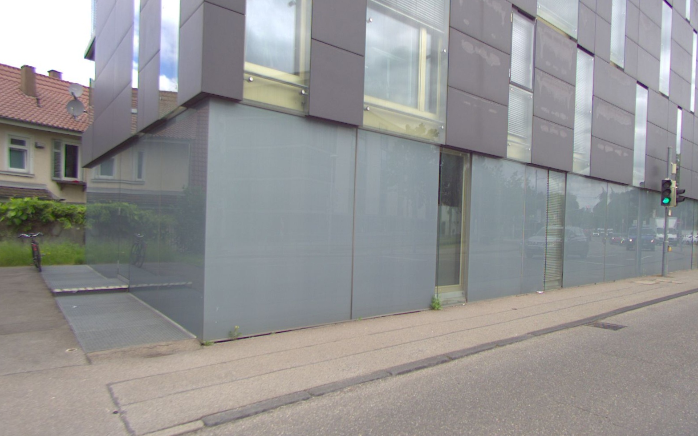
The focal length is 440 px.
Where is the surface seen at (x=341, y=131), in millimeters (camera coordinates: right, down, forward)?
(-104, -1304, 6918)

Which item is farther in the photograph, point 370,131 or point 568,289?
point 568,289

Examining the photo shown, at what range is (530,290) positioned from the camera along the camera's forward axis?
10.2 metres

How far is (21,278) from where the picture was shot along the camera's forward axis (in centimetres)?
1015

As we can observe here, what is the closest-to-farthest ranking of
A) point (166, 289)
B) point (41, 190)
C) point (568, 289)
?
point (166, 289) → point (568, 289) → point (41, 190)

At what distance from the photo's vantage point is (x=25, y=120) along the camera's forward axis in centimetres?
1916

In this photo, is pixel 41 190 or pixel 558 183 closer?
pixel 558 183

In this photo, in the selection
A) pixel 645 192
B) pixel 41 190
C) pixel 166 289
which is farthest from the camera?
pixel 41 190

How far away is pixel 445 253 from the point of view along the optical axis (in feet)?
28.1

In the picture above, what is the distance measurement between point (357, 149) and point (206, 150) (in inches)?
96.1

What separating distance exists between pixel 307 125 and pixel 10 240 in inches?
488

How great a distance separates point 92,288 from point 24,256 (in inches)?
259

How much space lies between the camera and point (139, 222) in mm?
17772

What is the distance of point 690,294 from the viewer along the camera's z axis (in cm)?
1070

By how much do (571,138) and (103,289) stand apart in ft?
36.9

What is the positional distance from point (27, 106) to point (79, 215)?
25.2 feet

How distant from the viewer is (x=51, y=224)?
1604 centimetres

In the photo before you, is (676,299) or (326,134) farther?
(676,299)

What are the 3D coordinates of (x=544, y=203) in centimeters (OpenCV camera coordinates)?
(477, -34, 1064)

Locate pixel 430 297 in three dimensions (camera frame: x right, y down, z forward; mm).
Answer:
(1510, 1425, 8130)

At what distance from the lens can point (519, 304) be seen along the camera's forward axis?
8.61 metres

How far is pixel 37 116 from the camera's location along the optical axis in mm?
19756

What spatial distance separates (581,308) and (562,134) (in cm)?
457
